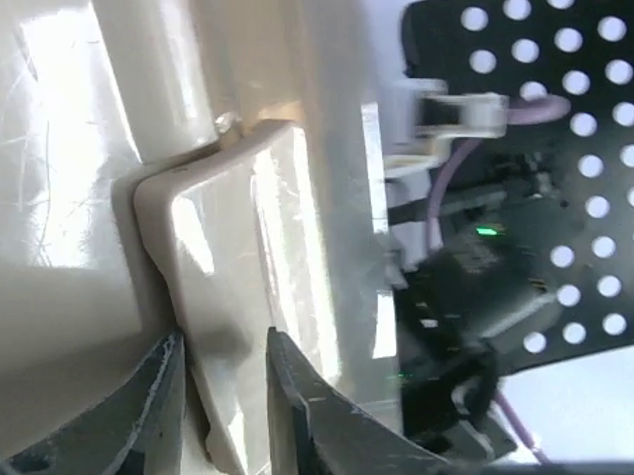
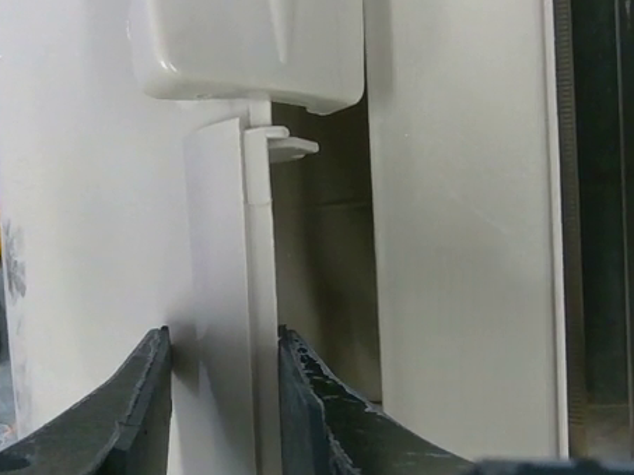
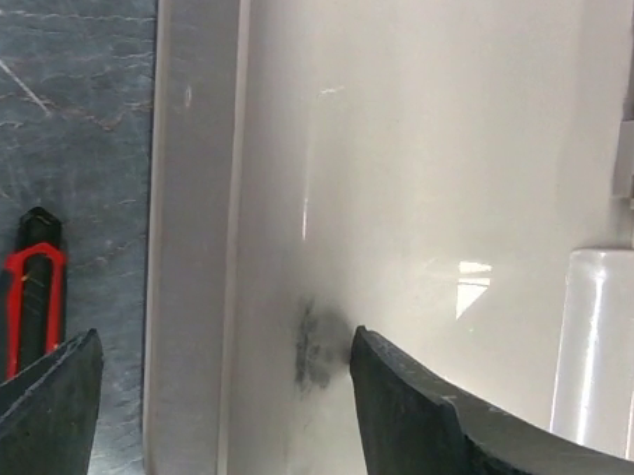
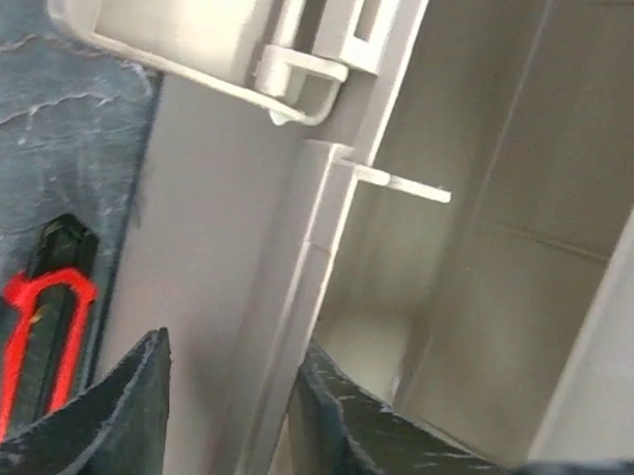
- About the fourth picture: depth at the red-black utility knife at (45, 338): 18.2 cm
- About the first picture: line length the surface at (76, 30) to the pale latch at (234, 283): 7.1 cm
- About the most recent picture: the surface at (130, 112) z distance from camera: 19.4 cm
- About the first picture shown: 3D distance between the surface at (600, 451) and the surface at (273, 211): 87.6 cm
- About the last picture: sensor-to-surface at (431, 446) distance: 8.1 cm
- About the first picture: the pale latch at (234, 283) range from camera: 15.6 cm
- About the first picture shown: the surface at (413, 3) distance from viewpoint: 63.0 cm
